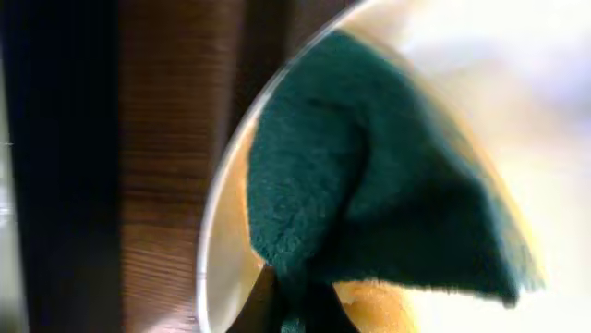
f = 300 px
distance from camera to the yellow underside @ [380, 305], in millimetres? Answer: 98 mm
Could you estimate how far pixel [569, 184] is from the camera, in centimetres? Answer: 8.5 cm
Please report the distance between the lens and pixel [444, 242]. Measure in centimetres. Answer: 9.8 cm
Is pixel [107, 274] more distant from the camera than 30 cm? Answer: nope
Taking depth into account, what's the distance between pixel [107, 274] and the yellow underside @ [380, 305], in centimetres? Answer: 10.1 cm
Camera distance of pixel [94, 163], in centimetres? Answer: 10.4 cm
